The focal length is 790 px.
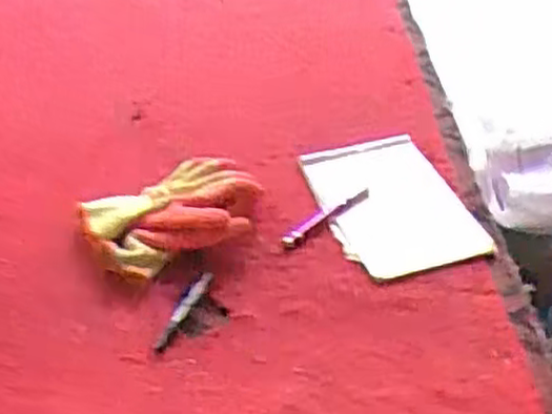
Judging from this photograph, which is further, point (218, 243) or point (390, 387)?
point (218, 243)

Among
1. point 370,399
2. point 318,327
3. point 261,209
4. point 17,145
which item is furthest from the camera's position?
point 17,145

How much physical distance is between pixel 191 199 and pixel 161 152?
0.688ft

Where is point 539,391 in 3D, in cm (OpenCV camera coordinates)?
(29.2, 20.4, 86.9)

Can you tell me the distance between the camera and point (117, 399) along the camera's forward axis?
2.783 feet

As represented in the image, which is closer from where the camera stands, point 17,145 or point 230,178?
point 230,178

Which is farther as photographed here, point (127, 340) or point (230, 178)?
point (230, 178)

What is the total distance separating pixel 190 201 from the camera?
3.435 ft

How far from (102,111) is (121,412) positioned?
60.1 centimetres

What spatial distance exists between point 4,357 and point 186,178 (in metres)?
0.330

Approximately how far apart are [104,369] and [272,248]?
0.868 ft

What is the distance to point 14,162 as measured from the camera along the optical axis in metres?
1.381

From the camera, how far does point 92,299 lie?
95.6 cm

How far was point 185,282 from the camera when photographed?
972mm

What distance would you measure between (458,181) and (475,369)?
0.358 metres

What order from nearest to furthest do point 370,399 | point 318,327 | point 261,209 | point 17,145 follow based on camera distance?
point 370,399 → point 318,327 → point 261,209 → point 17,145

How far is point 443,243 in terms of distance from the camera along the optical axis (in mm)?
1021

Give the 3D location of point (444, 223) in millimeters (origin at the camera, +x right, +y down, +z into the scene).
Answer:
(224, 22, 1048)

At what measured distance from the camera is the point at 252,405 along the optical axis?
840 millimetres

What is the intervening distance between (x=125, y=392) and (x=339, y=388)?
0.764ft

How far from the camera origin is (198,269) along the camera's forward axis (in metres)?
0.978

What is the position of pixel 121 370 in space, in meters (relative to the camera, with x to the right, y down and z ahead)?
(-0.173, 0.183, 0.884)

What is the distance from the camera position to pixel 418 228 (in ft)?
3.412
